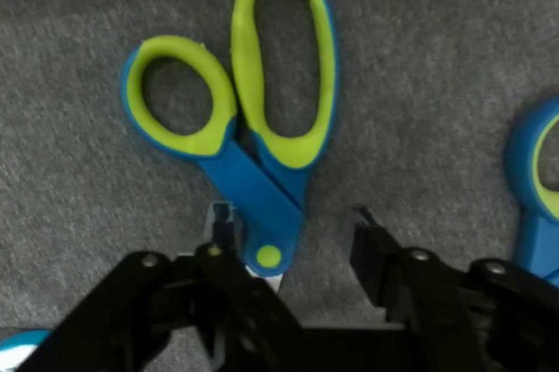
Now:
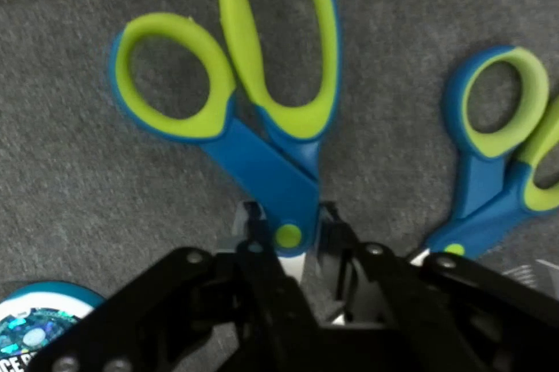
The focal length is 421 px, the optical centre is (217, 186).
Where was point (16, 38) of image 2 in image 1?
[22, 56]
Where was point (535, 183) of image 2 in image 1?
out of view
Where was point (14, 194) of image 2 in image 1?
[13, 228]
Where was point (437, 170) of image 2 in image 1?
[494, 228]
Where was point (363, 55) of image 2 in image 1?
[416, 94]
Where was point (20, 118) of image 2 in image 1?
[21, 145]
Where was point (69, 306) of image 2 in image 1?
hidden
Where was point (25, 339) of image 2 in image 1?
out of view
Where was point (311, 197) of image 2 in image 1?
moved
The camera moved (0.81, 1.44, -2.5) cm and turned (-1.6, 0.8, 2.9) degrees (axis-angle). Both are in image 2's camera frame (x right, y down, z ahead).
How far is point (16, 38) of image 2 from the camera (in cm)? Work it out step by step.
In image 1: (22, 56)
Lens distortion: small
Corrected for the turn = (22, 56) rotated by (1.6, -0.8, -2.9) degrees = (6, 52)
Parallax in y = 52 - 38 = 14 px
Pixels from centre = 52 - 186 = -134 px
Depth = (focal length * move down - pixels from centre * move ahead) / parallax = (421 * 1.44 - (-134) * (-2.5)) / 14 = (606.24 - 335) / 14 = 271.24 / 14 = 19.4 cm
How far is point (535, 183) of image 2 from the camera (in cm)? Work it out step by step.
In image 1: out of view, so can't triangulate
Depth ≈ 20.4 cm
